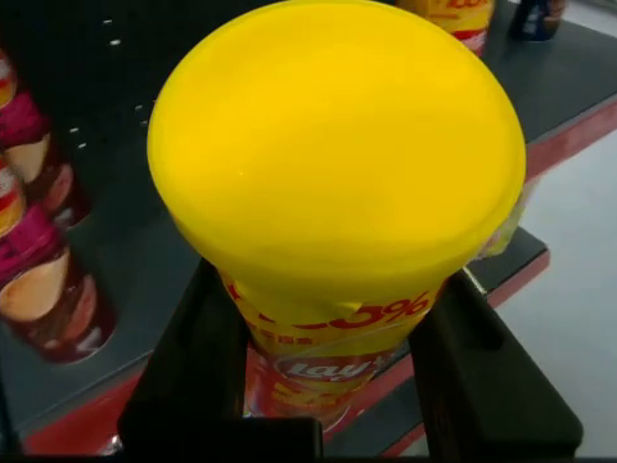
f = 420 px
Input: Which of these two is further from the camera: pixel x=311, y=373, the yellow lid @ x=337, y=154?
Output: Looks like pixel x=311, y=373.
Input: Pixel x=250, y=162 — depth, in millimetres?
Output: It's roughly 62 mm from the lens.
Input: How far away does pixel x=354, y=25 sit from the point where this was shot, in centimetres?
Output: Looks like 7.6 cm.
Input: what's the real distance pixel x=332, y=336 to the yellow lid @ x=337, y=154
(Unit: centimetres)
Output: I'd say 3.3 cm.
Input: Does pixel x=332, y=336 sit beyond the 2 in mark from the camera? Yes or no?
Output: Yes
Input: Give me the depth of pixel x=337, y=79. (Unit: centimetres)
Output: 7.1 cm.
